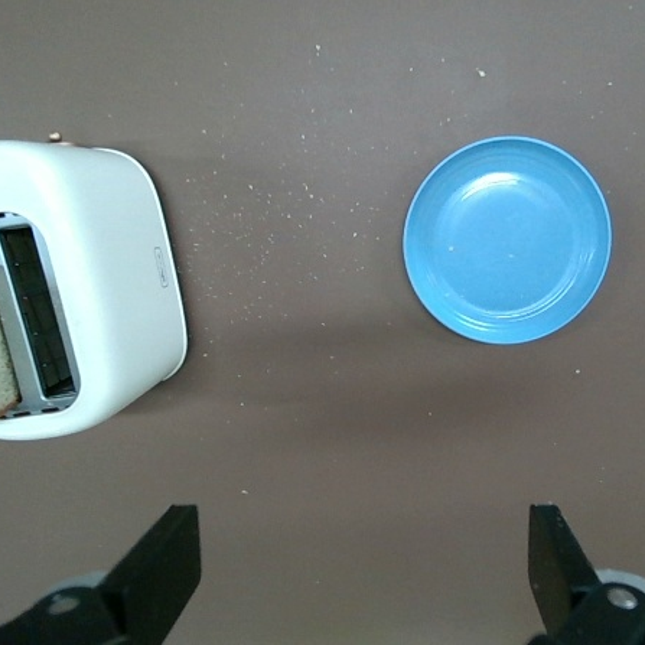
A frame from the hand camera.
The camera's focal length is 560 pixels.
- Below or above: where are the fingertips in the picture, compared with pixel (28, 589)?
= above
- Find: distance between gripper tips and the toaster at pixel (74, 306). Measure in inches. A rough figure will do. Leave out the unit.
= 13
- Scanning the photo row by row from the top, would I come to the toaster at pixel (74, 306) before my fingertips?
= yes
